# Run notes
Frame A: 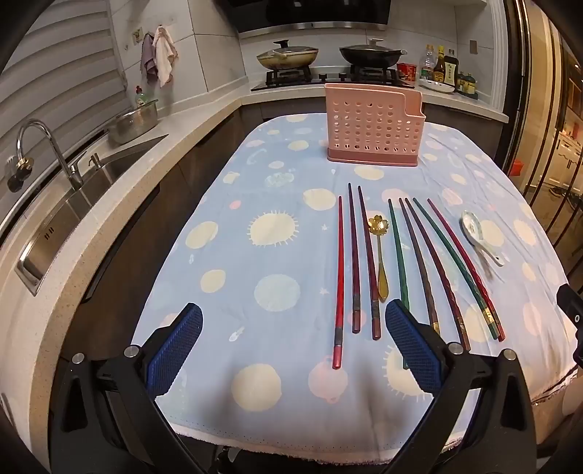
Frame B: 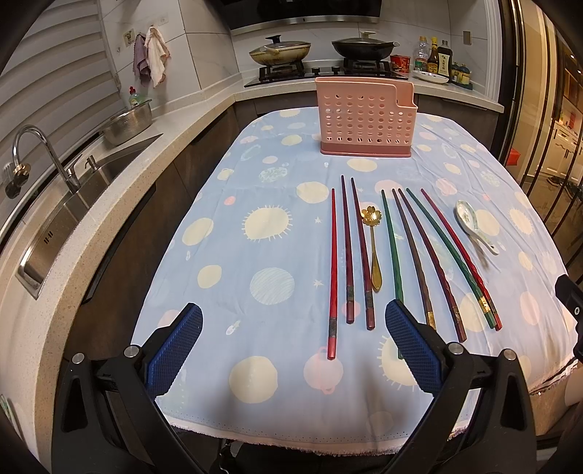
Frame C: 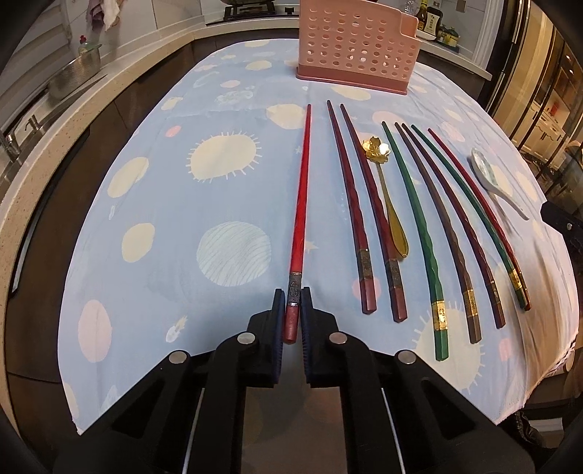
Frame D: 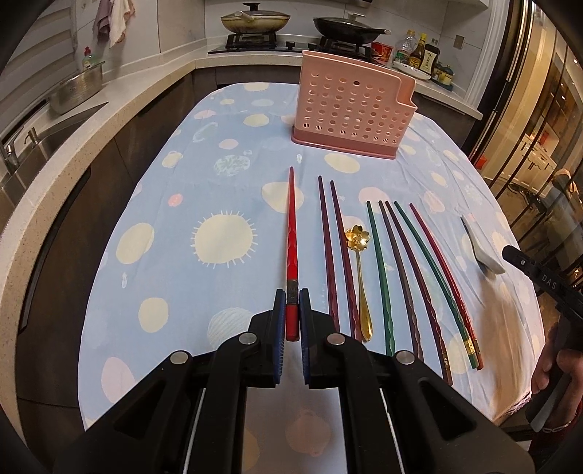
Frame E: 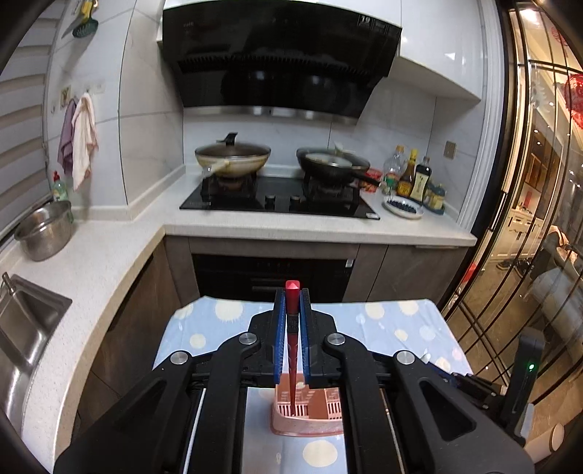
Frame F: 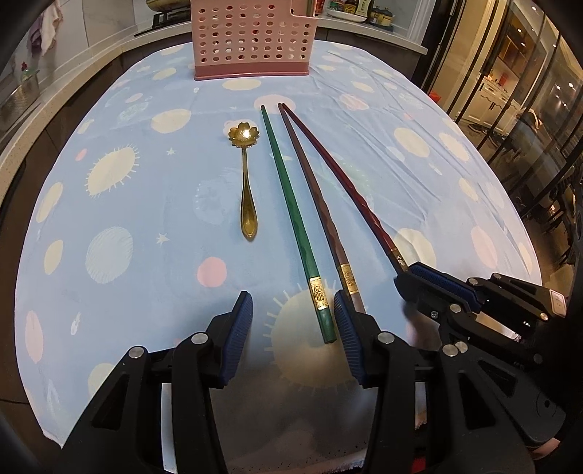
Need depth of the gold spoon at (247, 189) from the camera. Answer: ~16.4 centimeters
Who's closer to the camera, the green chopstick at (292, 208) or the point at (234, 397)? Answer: the point at (234, 397)
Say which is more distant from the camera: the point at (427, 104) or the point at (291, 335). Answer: the point at (427, 104)
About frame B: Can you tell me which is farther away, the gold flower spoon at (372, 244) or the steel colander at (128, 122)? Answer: the steel colander
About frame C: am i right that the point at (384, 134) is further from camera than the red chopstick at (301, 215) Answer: yep
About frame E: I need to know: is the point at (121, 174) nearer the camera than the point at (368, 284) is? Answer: yep
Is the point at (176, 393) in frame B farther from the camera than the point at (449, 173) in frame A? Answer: nope
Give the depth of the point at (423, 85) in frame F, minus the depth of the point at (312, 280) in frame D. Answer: 61.4 centimeters
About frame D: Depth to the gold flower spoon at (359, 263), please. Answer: ~22.2 centimeters
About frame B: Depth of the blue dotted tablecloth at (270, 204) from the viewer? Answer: ~32.8 centimeters
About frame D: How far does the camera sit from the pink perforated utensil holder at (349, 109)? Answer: ~28.2 centimeters
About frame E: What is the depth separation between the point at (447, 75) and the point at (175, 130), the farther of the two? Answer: ~33.0 centimeters
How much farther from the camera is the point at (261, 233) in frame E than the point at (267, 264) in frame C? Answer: 56.3 centimeters
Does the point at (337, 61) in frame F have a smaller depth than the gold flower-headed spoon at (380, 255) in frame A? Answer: nope
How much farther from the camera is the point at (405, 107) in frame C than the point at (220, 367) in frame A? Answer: 7.0 centimeters
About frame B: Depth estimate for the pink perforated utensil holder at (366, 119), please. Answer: ~34.2 centimeters
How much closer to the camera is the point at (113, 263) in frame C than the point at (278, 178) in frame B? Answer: 24.0 centimeters
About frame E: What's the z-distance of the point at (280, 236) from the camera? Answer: ~71.0 centimeters
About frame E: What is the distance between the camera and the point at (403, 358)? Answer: ~6.2 centimeters
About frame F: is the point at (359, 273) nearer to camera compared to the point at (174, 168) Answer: yep
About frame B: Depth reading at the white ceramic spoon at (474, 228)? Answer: ~24.4 centimeters
